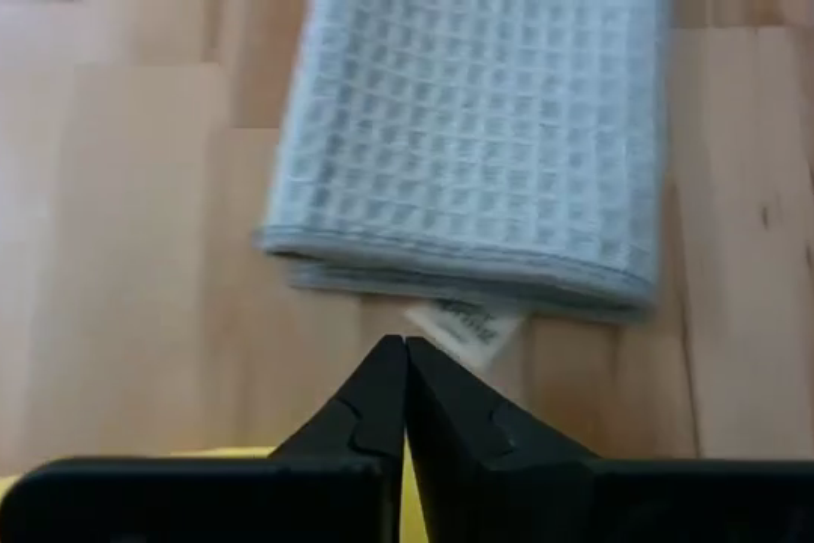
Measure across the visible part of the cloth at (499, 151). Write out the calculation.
True size ≈ 9.7 cm
Edge pixels: (282, 138), (662, 161)
Size in the image = √((662 - 282)² + (161 - 138)²) = 381 px
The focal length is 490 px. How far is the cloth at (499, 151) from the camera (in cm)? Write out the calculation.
Distance = focal length × true size / size in the image = 490 × 9.7 / 381 = 12.5 cm
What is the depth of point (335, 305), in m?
0.122
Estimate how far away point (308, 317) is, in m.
0.122
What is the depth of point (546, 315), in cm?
11.8
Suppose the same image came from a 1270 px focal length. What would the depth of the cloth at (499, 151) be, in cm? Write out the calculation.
Distance = focal length × true size / size in the image = 1270 × 9.7 / 381 = 32.3 cm
